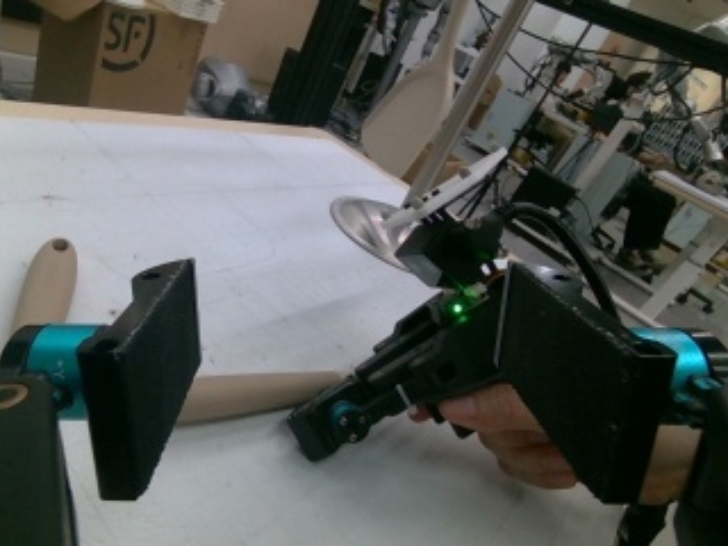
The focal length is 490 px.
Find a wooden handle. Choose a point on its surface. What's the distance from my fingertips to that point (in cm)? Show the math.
Where the fingertips would meet: pixel (347, 299), depth ≈ 11.2 cm
Wooden handle: pixel (253, 392), depth ≈ 23.6 cm
Forward = object depth - fingertip depth = 23.6 - 11.2 = 12.4 cm
Right of the fingertips ≈ -3.3 cm
Down from the fingertips ≈ 5.2 cm
Total distance = √(forward² + right² + down²) = √(12.4² + (-3.3)² + 5.2²) = 13.8 cm
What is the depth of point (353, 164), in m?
0.69
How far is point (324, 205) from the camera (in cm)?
51.1
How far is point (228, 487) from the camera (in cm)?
20.5
